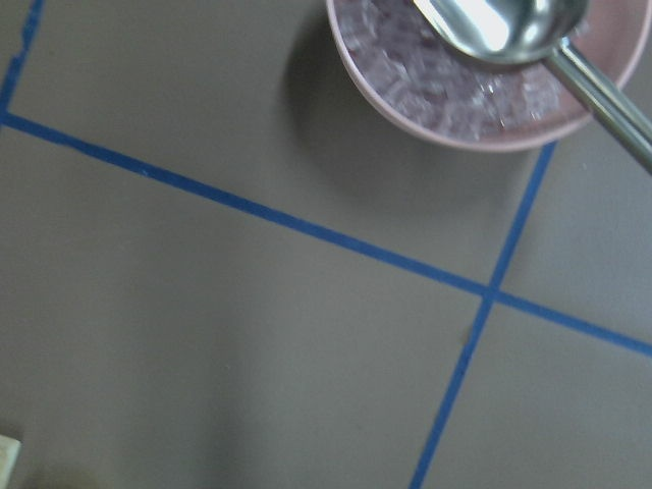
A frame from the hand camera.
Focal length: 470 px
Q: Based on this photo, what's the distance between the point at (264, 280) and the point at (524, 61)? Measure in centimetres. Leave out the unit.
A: 23
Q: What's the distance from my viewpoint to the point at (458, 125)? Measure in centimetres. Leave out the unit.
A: 32
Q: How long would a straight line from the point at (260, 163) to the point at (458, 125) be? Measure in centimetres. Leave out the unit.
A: 15
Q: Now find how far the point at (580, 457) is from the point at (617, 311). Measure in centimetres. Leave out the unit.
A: 13
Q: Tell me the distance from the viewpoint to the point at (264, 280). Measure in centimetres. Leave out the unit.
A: 37
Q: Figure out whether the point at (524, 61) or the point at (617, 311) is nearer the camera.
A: point at (524, 61)
